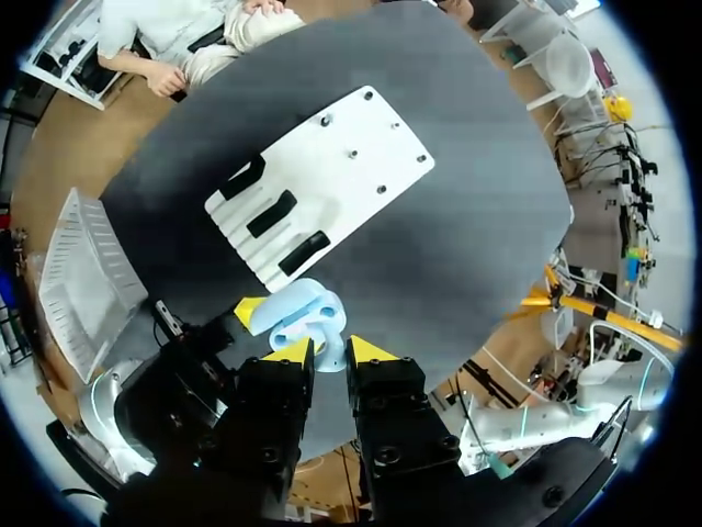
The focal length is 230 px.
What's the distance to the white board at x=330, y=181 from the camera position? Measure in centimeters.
Roughly 29.1 cm from the viewpoint.

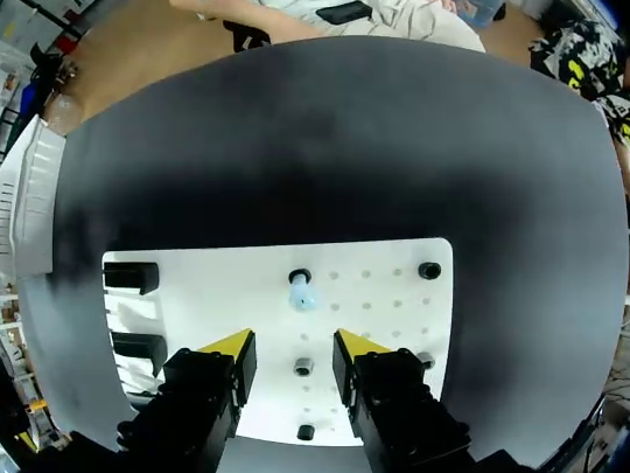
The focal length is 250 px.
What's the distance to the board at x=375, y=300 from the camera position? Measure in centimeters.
Roughly 14.9 cm from the viewpoint.

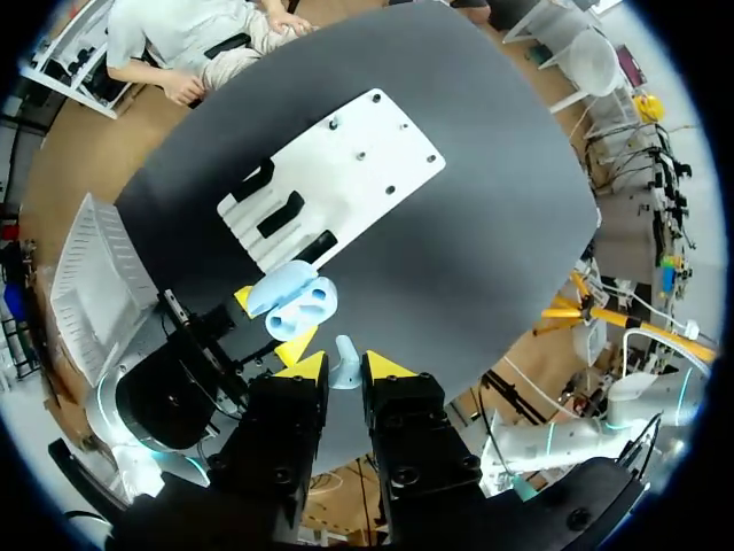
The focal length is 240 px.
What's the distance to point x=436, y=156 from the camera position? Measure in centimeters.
Roughly 31.2 cm from the viewpoint.

